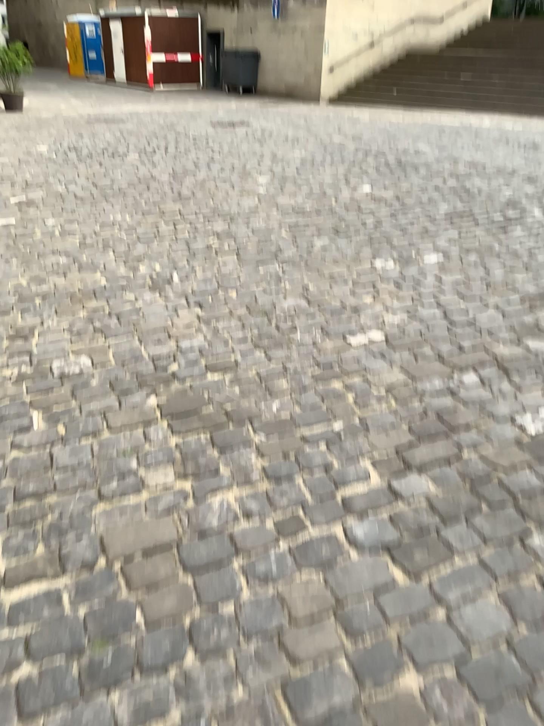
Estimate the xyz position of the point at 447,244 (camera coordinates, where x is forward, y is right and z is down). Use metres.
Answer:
(4.43, 1.28, -0.86)

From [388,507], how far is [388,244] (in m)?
2.87

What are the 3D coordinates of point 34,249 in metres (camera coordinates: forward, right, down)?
(4.22, -1.67, -0.78)

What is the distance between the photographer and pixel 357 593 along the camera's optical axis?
1654 millimetres

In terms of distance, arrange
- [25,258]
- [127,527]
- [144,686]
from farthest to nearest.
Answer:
[25,258], [127,527], [144,686]

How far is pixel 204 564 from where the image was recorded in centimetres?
175

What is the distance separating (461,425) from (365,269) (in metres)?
1.81

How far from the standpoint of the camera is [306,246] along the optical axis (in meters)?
4.38

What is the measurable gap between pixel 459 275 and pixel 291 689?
297 centimetres

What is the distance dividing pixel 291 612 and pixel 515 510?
0.82 meters

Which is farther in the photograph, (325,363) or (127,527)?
(325,363)

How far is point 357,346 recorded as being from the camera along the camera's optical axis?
298 centimetres

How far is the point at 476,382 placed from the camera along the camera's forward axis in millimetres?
2643

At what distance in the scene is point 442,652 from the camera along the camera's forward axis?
1.49 meters

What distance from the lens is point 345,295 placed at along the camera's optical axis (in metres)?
3.56

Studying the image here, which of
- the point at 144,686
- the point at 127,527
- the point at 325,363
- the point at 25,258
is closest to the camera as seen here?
the point at 144,686

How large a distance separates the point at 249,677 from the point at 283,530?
19.6 inches

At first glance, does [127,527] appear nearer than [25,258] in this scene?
Yes

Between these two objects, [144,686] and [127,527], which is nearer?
[144,686]

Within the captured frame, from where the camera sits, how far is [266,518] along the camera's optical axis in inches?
75.2

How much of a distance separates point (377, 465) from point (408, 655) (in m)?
0.75

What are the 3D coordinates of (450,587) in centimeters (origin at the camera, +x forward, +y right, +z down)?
(167, 49, 62)

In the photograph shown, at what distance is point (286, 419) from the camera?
2395 millimetres
